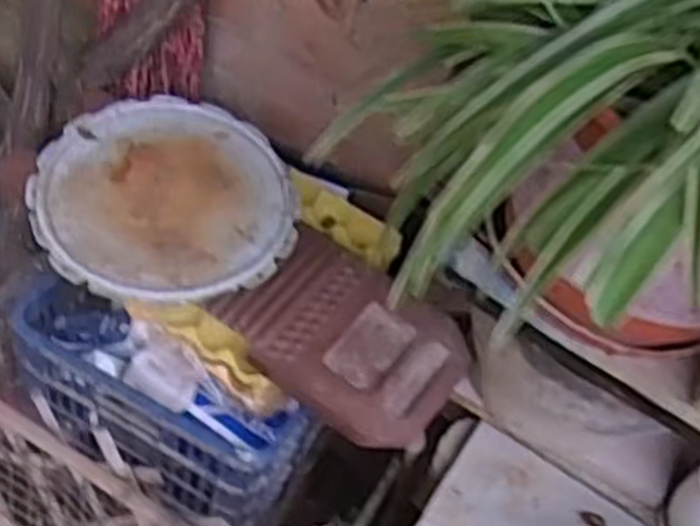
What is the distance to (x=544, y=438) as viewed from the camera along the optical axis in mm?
1061

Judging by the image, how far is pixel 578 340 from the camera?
89.1 cm

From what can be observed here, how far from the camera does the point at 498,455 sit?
3.434 feet

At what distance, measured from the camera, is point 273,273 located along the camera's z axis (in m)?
1.021

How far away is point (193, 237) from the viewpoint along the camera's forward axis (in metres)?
1.030

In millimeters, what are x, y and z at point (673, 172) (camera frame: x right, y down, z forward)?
(194, -52, 624)

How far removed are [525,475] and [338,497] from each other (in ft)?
1.475

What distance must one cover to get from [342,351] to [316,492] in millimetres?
458

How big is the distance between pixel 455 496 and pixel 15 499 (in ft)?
2.078

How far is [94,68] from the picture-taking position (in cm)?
113.3

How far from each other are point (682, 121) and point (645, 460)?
0.621m

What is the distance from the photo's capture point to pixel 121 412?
98.8 centimetres

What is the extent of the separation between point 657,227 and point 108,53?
0.738 metres

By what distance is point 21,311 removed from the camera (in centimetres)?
99.0

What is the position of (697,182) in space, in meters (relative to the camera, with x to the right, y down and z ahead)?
(0.212, -0.047, 0.634)

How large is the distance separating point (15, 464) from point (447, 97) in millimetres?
790

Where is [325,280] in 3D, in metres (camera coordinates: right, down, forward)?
(-0.030, 0.021, 1.039)

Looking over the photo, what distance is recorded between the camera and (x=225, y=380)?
0.987 m
